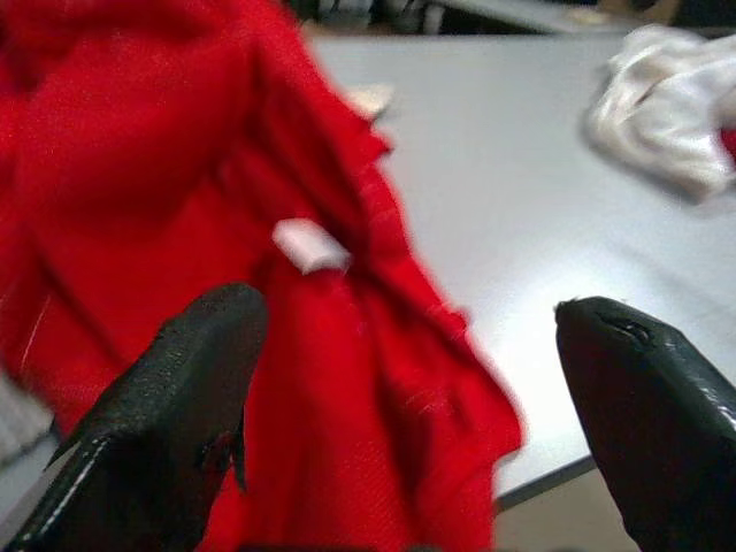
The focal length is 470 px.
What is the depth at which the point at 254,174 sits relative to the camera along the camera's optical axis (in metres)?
0.200

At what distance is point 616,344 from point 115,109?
0.168 metres

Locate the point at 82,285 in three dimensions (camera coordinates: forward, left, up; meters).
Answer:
(0.162, 0.100, -0.002)

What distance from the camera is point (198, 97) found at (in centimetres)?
17.5

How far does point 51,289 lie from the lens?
16.2cm

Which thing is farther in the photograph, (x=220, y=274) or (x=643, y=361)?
(x=220, y=274)

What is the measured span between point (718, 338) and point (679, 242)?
0.099m

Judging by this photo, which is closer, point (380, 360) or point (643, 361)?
point (643, 361)

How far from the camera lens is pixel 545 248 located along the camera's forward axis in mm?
299

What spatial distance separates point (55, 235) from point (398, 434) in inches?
5.24

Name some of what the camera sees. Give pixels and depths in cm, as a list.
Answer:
- small white label [307,243]: 18.7 cm

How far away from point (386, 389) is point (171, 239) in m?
0.102

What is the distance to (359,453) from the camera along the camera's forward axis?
0.477 ft

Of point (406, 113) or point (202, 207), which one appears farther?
point (406, 113)

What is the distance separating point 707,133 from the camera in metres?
0.391

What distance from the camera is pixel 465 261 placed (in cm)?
28.1

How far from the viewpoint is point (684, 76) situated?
409mm

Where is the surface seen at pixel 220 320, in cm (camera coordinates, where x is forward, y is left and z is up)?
(7.7, 2.5, -0.7)
